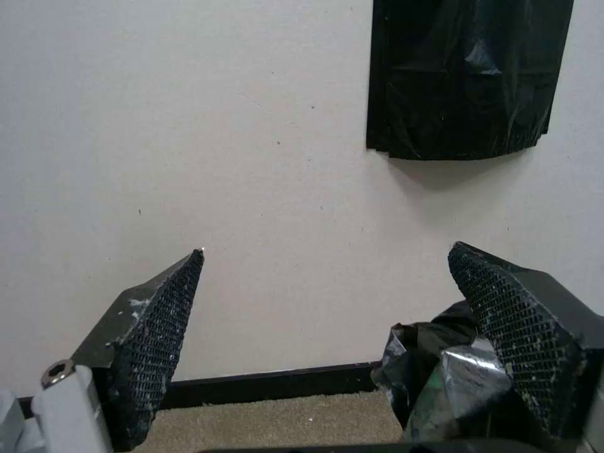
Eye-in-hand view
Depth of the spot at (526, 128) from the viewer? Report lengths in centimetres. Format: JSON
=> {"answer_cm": 49.7}
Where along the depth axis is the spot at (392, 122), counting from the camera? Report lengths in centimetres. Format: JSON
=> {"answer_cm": 50.0}
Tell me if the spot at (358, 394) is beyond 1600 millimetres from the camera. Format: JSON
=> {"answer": false}
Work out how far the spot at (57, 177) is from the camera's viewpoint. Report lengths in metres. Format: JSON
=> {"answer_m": 0.533}
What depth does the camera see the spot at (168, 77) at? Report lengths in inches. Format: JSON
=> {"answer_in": 19.4}
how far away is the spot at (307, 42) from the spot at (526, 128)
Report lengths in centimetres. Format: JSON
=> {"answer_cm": 37.2}
